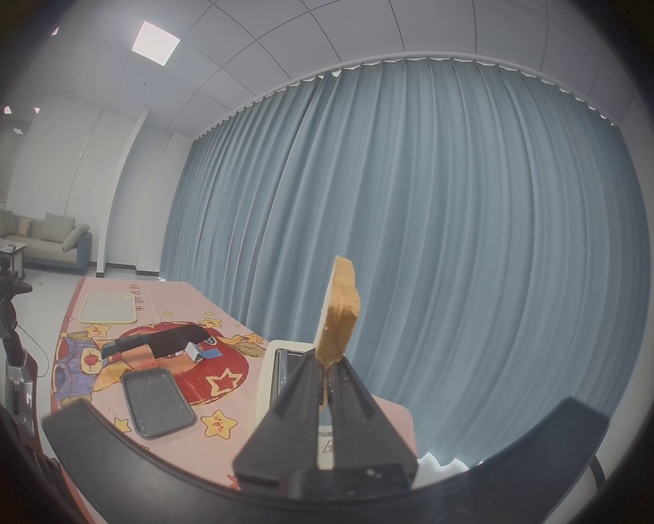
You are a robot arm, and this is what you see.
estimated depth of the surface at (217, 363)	0.35 m.
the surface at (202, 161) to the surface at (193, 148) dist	1.06 m.
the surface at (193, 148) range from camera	2.61 m.
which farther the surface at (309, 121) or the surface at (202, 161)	The surface at (202, 161).
